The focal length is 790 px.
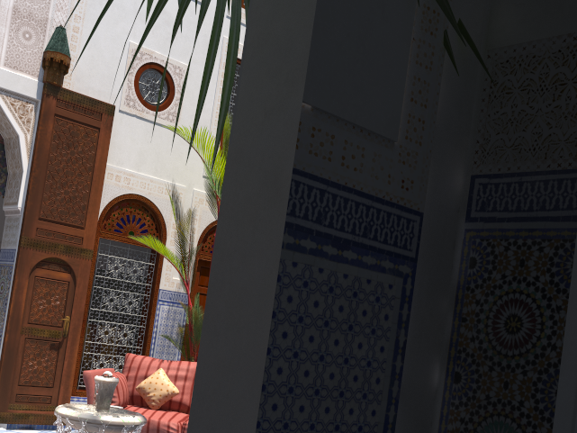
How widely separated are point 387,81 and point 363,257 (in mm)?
311

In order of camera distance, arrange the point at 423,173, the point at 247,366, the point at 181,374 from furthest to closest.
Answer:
the point at 181,374, the point at 423,173, the point at 247,366

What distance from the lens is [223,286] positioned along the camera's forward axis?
1122mm

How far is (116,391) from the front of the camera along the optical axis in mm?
4991

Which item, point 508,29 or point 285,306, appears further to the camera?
point 508,29

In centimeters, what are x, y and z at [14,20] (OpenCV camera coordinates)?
(-194, -138, 579)

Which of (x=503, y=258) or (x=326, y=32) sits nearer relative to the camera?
(x=326, y=32)

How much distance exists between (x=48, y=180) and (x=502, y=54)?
4.77 metres

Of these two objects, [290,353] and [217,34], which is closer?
[290,353]

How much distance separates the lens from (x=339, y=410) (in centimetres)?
133

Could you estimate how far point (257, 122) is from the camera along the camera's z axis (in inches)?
44.9

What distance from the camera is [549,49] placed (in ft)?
5.01

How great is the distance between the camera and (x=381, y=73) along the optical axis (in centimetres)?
140

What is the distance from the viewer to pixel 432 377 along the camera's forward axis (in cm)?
153

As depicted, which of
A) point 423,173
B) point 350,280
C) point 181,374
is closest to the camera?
point 350,280

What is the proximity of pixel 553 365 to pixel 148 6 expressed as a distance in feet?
5.15

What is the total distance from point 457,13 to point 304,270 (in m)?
0.65

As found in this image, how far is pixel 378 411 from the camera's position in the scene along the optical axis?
4.59 ft

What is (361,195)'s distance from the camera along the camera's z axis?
1376 mm

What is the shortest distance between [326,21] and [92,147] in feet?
16.5

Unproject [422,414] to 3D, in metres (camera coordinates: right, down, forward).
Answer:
(0.26, 0.39, 1.51)

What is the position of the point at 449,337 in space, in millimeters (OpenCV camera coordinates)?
(320, 239, 1546)

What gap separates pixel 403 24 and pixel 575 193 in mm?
431
